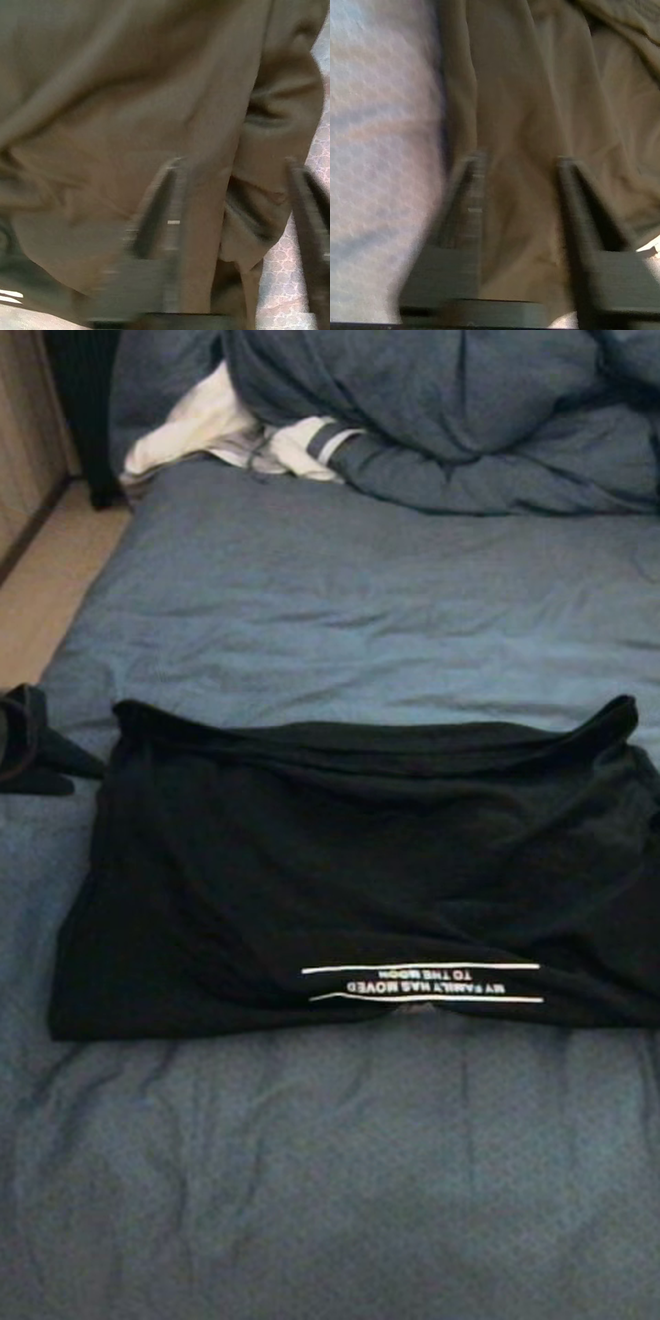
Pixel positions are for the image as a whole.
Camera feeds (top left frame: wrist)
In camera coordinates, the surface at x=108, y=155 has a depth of 18 cm.
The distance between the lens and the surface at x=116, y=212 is 19 cm.
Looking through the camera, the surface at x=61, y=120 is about 19 cm away.
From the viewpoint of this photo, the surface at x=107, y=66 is 17 cm away.
